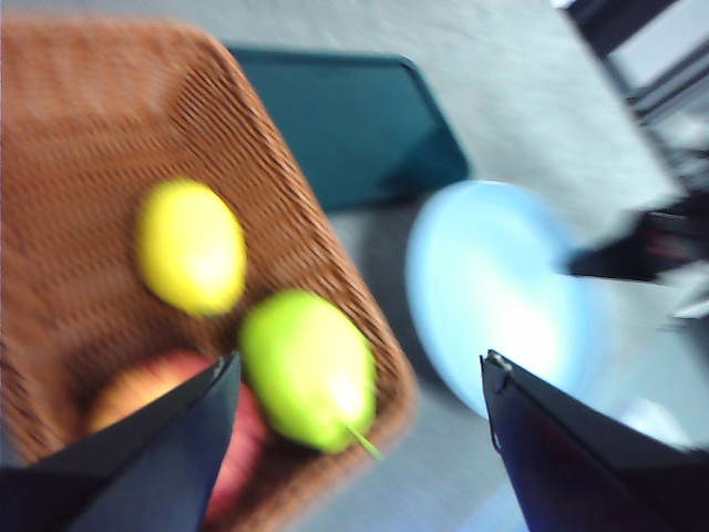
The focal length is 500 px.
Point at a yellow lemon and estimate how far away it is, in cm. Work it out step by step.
Position in the image: (191, 245)
Endpoints: (192, 180), (192, 315)
Span in pixels = 315 - 180 = 135 px
Physical span: about 8.0 cm
Depth = focal length * physical span / span in pixels = 500 * 8.0 / 135 = 29.6 cm
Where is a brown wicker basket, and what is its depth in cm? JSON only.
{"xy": [67, 132], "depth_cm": 31.9}
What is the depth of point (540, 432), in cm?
8.3
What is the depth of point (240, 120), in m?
0.344
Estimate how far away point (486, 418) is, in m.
0.425
